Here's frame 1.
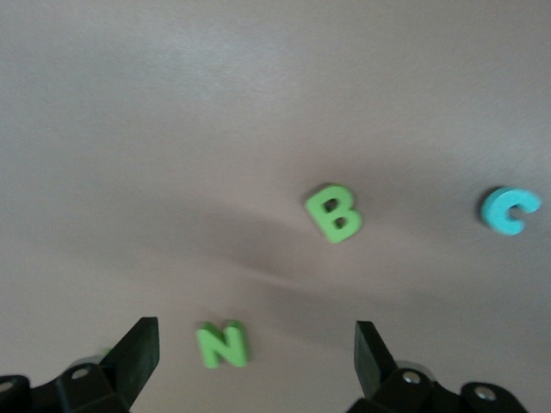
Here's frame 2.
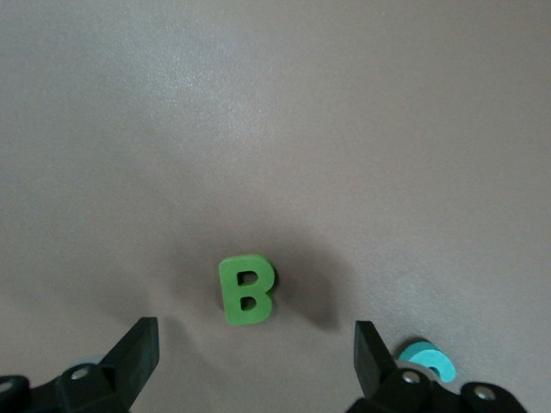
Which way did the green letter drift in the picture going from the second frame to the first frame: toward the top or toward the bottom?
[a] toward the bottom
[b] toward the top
[b] toward the top
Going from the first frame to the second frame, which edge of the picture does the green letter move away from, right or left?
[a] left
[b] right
[b] right
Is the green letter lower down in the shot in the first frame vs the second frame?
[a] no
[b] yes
[a] no
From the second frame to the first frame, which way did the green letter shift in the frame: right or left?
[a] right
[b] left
[a] right
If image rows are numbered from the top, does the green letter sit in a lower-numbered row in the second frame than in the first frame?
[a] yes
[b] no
[b] no
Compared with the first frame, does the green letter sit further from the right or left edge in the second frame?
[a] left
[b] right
[b] right
